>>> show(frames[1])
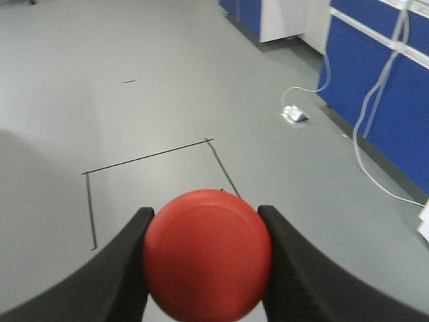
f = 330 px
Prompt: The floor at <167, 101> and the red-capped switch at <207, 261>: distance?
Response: About 1.87 meters.

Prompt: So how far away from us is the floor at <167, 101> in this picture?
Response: About 1.93 meters.

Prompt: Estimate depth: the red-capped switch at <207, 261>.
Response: About 0.09 meters.

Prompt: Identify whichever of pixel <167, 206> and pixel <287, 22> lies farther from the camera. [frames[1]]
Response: Pixel <287, 22>.

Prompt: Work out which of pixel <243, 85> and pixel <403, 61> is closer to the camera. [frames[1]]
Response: Pixel <403, 61>.

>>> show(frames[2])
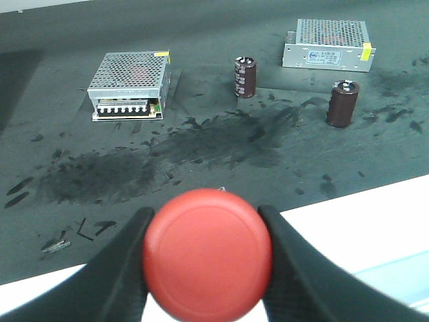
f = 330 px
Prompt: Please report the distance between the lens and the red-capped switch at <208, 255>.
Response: About 0.09 meters.

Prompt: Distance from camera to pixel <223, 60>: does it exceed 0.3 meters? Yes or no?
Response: Yes.

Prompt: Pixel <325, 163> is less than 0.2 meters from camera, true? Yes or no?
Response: No.

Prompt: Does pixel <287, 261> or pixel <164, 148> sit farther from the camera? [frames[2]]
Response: Pixel <164, 148>.

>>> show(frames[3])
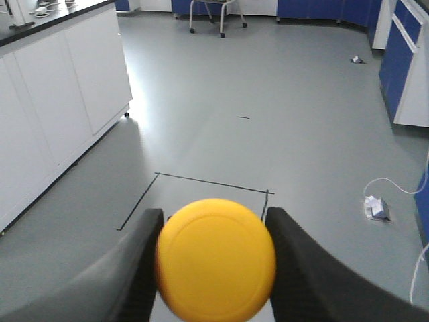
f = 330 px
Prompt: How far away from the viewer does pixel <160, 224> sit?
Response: About 0.11 meters.

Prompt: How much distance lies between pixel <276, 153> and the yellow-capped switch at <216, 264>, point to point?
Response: About 1.88 meters.

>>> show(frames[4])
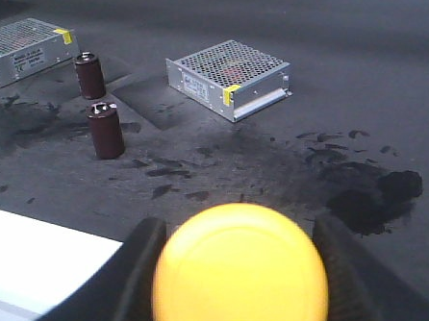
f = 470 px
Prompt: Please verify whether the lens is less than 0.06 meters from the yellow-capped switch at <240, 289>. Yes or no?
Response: No.

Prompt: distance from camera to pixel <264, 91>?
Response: About 0.55 meters.

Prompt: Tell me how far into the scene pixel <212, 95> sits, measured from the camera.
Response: About 0.54 meters.

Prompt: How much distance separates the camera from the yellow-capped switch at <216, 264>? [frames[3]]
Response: About 0.10 meters.

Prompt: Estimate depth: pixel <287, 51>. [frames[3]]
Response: About 3.40 meters.

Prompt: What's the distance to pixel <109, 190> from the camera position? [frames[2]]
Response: About 0.36 meters.

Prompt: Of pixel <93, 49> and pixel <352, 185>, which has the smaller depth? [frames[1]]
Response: Pixel <352, 185>.

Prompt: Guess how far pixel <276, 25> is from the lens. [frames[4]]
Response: About 0.77 meters.

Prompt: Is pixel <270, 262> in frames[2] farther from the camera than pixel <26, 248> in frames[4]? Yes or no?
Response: No.

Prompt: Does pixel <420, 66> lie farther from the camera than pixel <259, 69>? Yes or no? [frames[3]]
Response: No.

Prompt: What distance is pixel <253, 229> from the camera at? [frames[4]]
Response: About 0.11 meters.

